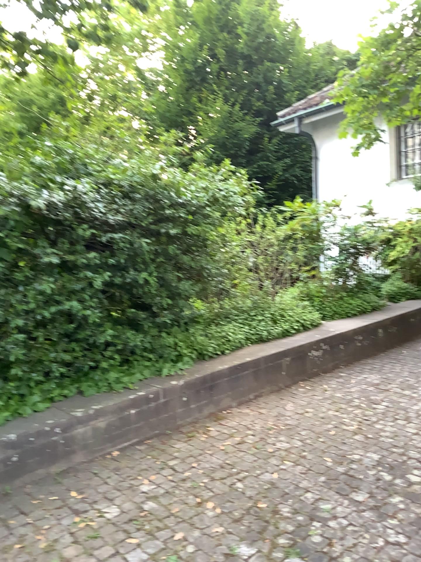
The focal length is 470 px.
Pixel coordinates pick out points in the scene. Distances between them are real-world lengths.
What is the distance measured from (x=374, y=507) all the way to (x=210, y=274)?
235 cm

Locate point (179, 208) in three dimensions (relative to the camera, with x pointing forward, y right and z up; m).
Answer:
(3.86, -0.26, 0.58)

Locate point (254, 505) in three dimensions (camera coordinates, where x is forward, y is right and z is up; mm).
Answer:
(2629, 242, -1267)

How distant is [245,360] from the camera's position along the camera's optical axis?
4.36 metres

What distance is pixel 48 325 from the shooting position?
3396 mm

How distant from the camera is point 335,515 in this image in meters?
2.51

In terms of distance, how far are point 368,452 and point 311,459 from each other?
414 mm

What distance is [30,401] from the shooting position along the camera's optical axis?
328 cm

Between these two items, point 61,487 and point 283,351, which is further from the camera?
point 283,351

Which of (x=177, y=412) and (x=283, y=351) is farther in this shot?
(x=283, y=351)

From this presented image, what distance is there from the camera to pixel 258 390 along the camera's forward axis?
14.7 ft

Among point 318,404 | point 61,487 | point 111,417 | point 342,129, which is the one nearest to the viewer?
point 61,487

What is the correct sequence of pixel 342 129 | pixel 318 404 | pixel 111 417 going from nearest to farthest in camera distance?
pixel 111 417
pixel 318 404
pixel 342 129

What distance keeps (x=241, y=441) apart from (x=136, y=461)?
0.79 metres

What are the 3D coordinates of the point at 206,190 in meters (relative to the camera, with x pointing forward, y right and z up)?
(3.91, -0.04, 0.74)

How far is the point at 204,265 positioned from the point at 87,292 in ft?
3.62

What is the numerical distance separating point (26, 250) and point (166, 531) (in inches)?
81.2

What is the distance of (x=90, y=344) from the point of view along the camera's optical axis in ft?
11.9

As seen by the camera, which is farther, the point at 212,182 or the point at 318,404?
the point at 318,404

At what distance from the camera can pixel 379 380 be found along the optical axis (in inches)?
188

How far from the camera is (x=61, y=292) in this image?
3.45 m

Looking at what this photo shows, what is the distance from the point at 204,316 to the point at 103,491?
196 centimetres

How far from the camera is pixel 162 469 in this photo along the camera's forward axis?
10.0 feet
